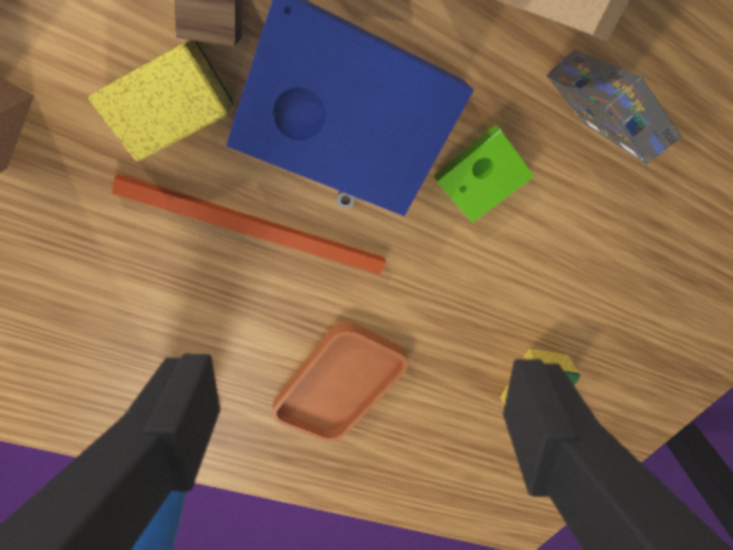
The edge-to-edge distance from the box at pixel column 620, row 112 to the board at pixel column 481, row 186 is 5.8 cm.
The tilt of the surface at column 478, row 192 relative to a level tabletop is 0 degrees.
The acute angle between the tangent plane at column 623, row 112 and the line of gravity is 90 degrees.
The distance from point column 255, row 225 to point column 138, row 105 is 14.7 cm.
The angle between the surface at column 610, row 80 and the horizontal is 90 degrees.
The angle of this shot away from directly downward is 34 degrees.
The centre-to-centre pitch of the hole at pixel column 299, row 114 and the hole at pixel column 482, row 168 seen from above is 17.7 cm.
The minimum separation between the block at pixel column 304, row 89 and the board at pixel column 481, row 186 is 2.0 cm.
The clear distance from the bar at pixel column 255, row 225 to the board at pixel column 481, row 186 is 9.5 cm.
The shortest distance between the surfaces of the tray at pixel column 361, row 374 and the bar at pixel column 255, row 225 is 7.8 cm.
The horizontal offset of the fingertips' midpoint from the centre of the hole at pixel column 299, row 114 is 4.0 cm.
